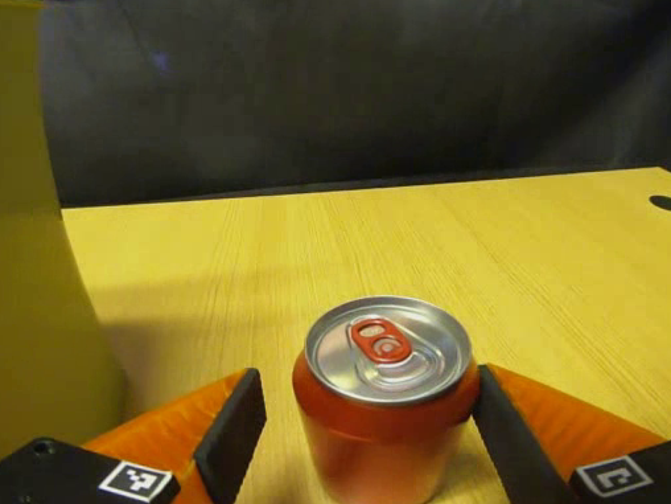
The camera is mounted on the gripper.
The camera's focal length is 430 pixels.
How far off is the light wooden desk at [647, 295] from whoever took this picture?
273 millimetres.
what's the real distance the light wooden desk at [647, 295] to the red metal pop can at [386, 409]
291 millimetres.
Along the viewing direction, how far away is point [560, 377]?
221 millimetres.
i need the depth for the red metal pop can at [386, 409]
110 millimetres.
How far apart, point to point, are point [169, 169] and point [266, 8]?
288 millimetres.
